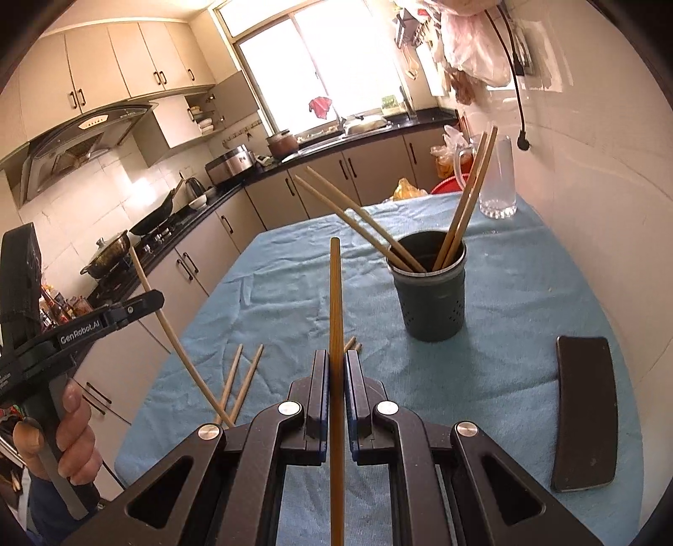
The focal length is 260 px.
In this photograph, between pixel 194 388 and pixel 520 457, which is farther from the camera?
pixel 194 388

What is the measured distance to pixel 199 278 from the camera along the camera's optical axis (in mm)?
1214

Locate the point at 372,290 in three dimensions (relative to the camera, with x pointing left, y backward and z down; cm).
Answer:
(-6.0, -37.6, -0.1)

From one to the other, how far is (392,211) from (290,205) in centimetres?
124.0

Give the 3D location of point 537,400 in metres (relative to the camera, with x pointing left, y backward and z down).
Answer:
(-0.193, -0.169, 0.103)

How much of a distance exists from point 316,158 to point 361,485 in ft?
5.124

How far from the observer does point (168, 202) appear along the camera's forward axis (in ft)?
3.796

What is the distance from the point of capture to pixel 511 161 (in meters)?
0.333

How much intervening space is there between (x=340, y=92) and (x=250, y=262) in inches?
69.15

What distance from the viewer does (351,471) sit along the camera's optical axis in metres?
0.193

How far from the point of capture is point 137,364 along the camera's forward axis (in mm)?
809

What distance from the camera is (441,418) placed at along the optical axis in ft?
0.666

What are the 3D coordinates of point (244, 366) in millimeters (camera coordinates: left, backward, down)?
(125, -344, 109)

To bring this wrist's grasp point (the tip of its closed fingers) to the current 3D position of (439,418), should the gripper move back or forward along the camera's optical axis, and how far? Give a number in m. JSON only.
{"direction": "forward", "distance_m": 0.075}

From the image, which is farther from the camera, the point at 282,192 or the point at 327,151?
the point at 282,192

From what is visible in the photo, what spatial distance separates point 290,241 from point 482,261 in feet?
1.422

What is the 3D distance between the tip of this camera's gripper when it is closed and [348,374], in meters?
0.030

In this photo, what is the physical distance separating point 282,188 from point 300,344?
4.805 feet

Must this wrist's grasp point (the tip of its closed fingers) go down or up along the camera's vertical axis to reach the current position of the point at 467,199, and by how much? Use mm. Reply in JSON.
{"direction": "up", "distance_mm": 122}

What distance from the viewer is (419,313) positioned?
9.94 inches

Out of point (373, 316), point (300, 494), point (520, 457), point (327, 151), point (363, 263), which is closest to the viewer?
point (520, 457)

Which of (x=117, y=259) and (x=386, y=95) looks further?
(x=386, y=95)

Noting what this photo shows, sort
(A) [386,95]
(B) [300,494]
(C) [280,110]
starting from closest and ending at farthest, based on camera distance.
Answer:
(B) [300,494] < (A) [386,95] < (C) [280,110]

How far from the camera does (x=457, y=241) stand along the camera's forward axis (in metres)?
0.228

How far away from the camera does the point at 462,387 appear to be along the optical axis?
21.8 cm

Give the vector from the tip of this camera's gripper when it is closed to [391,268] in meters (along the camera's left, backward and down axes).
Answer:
(-0.056, -0.113, -0.058)

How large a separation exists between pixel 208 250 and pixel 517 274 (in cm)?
138.5
